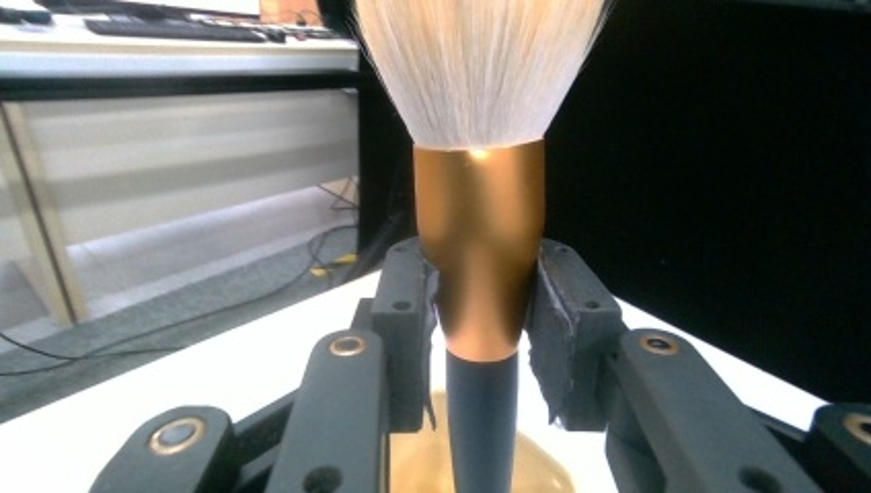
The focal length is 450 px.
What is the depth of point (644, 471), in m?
0.063
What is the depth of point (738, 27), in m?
0.668
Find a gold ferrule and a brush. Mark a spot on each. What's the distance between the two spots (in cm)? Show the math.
Gold ferrule: at (479, 185), depth ≈ 8.1 cm
Brush: at (479, 58), depth ≈ 7.5 cm
Offset across the image ≈ 2.1 cm
Depth offset = 8.1 − 7.5 = 0.6 cm
Distance = √(offset across the image² + depth offset²) = √(2.1² + 0.6²) = 2.2 cm
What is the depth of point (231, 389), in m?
0.330
